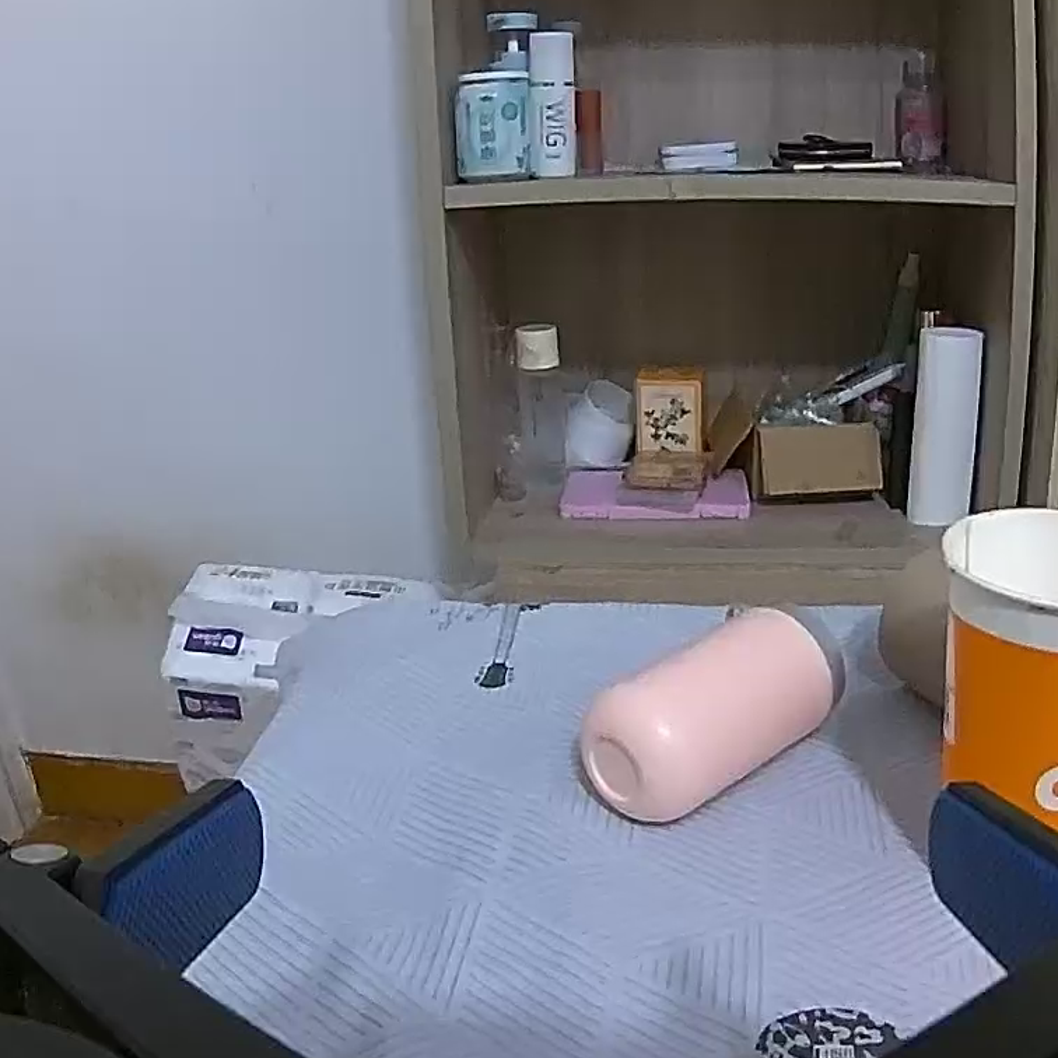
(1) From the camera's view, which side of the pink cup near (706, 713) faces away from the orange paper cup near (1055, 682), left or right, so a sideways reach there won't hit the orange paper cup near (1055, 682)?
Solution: Left
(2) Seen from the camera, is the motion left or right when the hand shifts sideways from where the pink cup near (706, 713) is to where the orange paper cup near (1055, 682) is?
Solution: Right
